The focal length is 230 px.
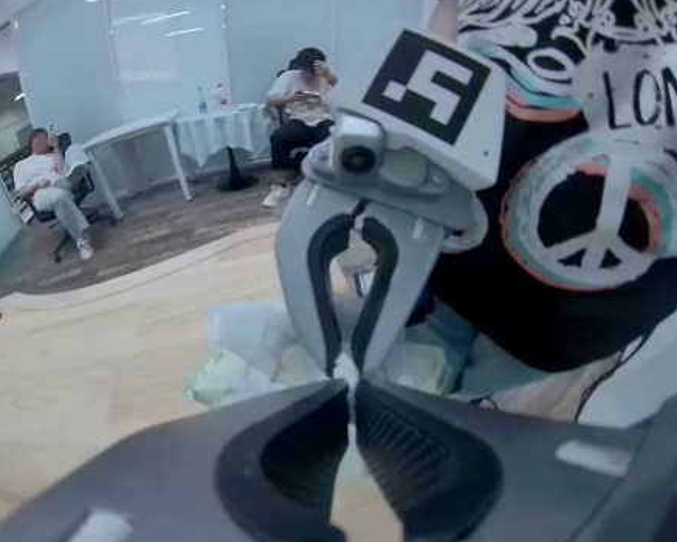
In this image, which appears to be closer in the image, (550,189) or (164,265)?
(550,189)

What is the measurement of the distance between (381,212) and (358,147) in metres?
0.04

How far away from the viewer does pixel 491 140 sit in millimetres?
88

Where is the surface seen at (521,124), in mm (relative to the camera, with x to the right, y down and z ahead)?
(170, -137, 160)

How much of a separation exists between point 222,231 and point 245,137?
791 millimetres

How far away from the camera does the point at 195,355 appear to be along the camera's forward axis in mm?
212

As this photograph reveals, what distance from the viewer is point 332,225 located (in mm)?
124

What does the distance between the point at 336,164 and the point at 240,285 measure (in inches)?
8.87

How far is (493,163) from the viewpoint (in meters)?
0.09

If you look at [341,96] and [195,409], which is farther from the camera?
[195,409]

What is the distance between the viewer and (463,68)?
3.21 inches

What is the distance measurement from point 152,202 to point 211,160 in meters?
0.74

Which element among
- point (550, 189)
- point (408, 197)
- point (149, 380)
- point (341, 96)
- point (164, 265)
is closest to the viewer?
point (341, 96)

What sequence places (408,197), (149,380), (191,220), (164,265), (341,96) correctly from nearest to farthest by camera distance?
(341,96)
(408,197)
(149,380)
(164,265)
(191,220)

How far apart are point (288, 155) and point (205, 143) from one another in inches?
28.14

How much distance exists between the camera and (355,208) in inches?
4.80

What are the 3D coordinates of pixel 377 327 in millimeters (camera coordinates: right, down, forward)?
(20, 30, 119)

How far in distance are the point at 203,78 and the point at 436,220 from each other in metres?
2.82

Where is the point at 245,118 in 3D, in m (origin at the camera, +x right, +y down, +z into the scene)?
(-0.734, -1.188, 1.560)

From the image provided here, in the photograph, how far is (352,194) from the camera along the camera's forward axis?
0.12m

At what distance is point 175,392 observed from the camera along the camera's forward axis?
0.598ft

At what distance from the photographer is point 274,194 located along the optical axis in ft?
5.98

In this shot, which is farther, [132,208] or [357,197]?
[132,208]
